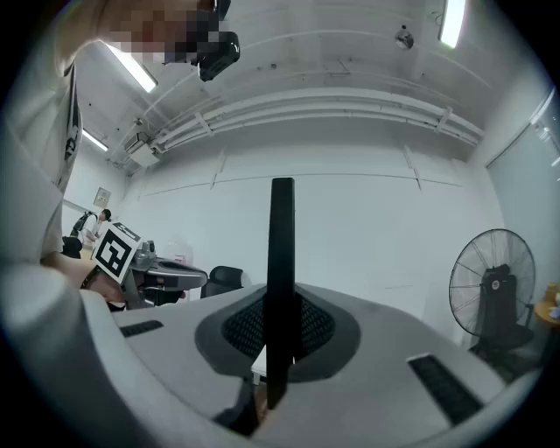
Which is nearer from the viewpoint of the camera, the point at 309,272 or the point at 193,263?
the point at 309,272

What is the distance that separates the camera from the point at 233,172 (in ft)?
5.350

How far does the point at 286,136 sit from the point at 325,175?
34.24 inches

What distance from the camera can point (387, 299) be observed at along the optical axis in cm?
83.7

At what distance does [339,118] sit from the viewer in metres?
1.601

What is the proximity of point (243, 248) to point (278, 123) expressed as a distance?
1.898 meters

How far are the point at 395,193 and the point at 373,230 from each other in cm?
50.6

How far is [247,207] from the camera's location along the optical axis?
4.626 feet

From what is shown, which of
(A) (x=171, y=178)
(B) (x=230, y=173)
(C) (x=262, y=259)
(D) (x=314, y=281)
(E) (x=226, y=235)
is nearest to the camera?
(D) (x=314, y=281)

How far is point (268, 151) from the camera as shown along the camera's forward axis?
162.4cm

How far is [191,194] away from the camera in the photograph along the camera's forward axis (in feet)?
5.624

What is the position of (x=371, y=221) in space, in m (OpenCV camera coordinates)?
(0.825, 0.003, 1.082)

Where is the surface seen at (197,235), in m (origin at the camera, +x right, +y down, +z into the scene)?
(-1.038, 0.176, 1.456)

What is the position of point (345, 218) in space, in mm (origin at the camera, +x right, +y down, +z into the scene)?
(585, -29, 1152)

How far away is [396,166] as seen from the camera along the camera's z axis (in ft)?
3.904

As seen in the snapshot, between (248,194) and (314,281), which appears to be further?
(248,194)

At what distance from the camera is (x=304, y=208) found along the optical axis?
1.273 m

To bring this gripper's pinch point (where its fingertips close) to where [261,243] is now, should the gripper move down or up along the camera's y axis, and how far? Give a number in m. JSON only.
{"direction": "down", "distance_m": 0.161}

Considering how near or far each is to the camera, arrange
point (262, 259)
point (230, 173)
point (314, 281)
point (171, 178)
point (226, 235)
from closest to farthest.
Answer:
1. point (314, 281)
2. point (262, 259)
3. point (226, 235)
4. point (230, 173)
5. point (171, 178)

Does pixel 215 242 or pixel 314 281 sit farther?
pixel 215 242

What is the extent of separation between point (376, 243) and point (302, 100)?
1.647 meters

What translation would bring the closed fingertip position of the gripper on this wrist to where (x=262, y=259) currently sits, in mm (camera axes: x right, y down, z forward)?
(-169, 301, 1089)

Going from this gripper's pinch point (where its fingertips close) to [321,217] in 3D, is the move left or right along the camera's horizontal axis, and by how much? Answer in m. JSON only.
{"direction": "right", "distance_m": 0.380}

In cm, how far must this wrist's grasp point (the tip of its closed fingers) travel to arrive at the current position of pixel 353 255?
114.6

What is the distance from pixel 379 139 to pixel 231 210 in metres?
2.111

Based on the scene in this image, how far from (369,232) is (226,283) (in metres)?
1.380

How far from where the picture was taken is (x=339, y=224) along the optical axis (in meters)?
1.148
